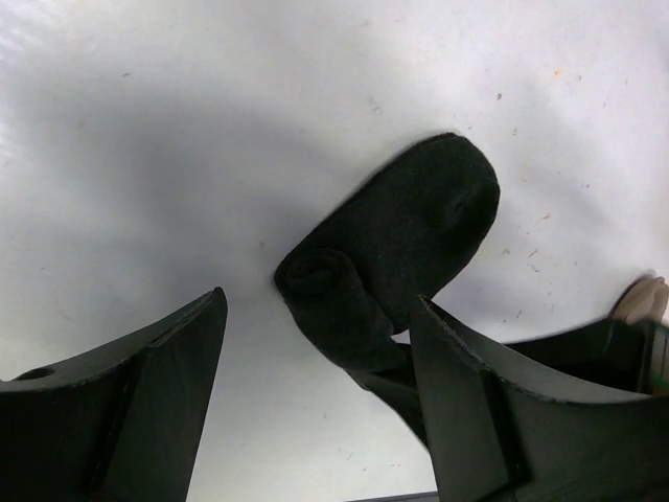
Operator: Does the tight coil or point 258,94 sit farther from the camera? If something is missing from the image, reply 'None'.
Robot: tight coil
